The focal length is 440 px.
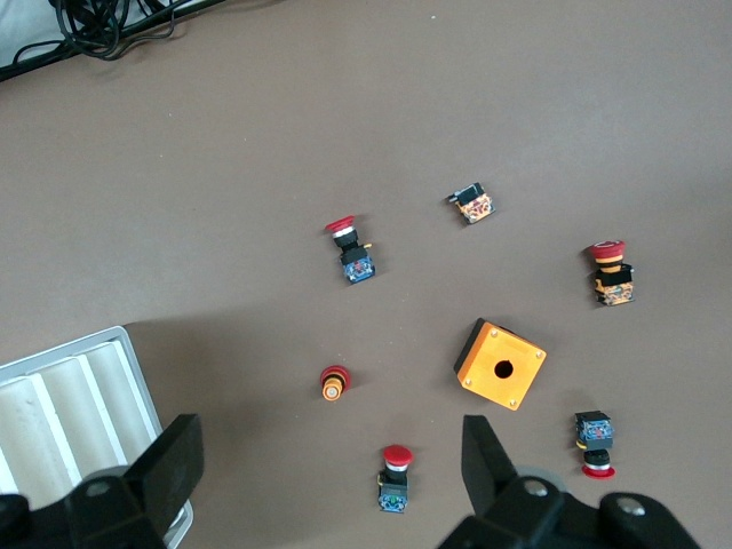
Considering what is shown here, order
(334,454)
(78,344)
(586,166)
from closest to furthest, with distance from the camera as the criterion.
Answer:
1. (78,344)
2. (586,166)
3. (334,454)

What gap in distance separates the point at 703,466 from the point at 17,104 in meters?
0.990

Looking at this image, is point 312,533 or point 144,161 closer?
point 144,161

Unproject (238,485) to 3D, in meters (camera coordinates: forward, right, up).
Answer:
(0.596, -0.177, -0.279)

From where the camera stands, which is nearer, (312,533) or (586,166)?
(586,166)

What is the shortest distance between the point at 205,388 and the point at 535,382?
43.1 centimetres

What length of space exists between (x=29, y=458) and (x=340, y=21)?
1.855 ft

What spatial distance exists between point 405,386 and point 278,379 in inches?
6.51

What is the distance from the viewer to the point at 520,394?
0.508 meters

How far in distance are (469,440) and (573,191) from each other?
0.482m

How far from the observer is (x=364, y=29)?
52.8 centimetres

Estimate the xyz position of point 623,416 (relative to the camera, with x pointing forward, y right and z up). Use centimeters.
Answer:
(57.1, 33.1, -17.9)

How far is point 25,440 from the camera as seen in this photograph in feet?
1.347

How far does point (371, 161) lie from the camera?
54.4 centimetres

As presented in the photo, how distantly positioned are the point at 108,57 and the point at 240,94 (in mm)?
166

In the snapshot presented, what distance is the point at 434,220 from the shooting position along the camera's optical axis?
0.550m

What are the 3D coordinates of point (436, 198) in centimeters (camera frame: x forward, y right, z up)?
(54.7, 8.3, 10.0)

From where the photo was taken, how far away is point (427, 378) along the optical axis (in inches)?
22.53

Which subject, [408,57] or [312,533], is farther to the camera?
[312,533]

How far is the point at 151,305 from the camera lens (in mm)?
572

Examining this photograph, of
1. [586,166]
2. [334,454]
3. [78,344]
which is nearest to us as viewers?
[78,344]

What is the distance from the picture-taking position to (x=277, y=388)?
0.579m

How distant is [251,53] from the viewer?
53.4cm
